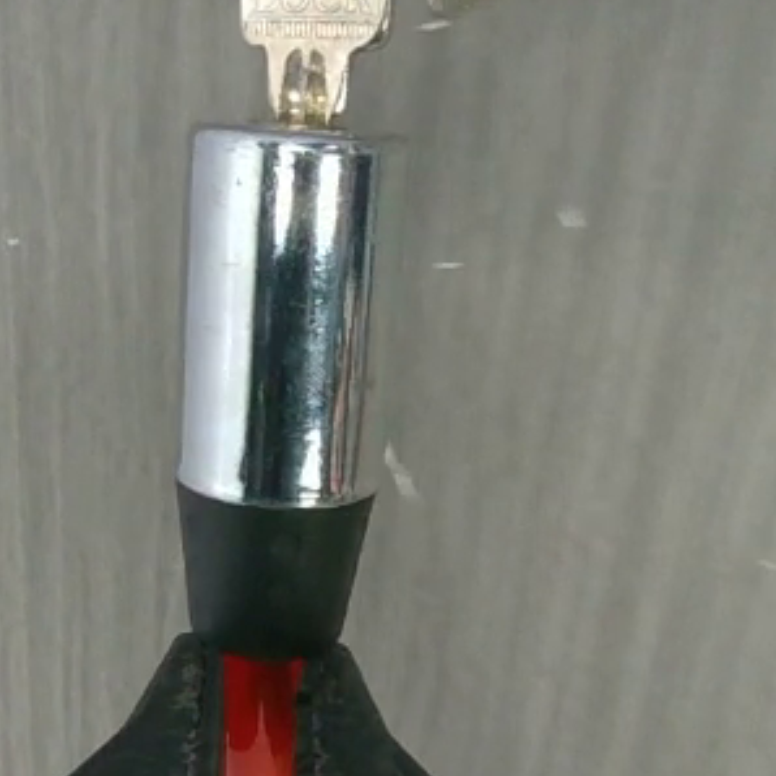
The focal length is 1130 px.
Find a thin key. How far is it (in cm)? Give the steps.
Location: (316, 6)
Edge pixels: (243, 14), (389, 14)
Span in pixels = 389 - 243 = 146 px
True span ~ 1.6 cm
Distance from the camera = focal length * true span / span in pixels = 1130 * 1.6 / 146 = 12.4 cm
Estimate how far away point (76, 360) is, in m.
0.261
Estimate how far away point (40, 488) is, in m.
0.281
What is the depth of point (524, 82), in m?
0.199
